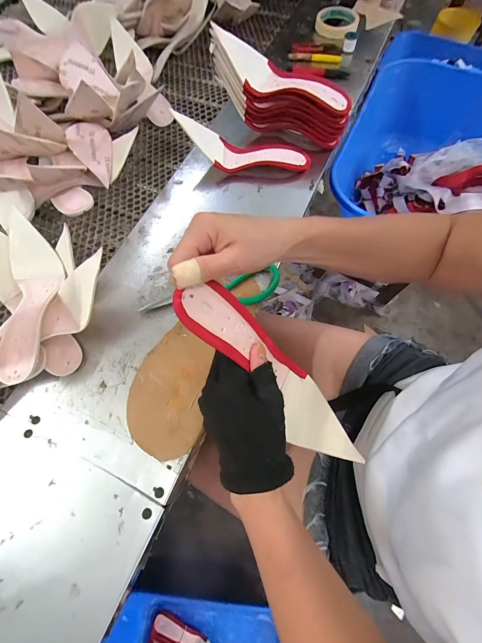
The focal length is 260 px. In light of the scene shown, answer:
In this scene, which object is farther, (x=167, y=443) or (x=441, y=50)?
(x=441, y=50)

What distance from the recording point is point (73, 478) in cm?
29.5

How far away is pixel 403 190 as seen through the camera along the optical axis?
0.642 metres

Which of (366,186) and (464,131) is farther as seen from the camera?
(464,131)

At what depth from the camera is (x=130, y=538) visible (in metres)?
0.274

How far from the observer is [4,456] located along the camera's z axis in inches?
11.93

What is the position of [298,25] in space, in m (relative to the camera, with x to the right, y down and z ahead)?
(0.136, -0.700, 0.615)

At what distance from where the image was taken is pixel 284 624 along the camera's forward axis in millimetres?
202

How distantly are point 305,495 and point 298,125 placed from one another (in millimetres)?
597

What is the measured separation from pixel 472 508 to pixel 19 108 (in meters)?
0.637

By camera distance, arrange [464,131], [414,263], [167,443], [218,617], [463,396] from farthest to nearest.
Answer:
[464,131]
[218,617]
[167,443]
[414,263]
[463,396]

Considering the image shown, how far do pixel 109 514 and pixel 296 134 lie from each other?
62.2 cm

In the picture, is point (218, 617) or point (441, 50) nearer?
point (218, 617)

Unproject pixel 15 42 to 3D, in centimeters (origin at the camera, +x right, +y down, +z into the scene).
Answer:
(-47.6, -59.0, 55.0)

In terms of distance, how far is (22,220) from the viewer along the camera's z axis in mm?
340

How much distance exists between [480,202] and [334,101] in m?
0.439

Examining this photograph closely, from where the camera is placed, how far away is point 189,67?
1.939 ft

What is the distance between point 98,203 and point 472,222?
0.532 metres

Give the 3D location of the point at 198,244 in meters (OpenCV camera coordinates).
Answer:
(-0.034, -0.062, 0.211)

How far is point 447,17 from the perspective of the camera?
137.5 cm

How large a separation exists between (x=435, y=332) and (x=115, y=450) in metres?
1.220

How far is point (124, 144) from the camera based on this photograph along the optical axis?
0.445 metres

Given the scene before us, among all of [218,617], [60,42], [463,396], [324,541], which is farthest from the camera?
[218,617]
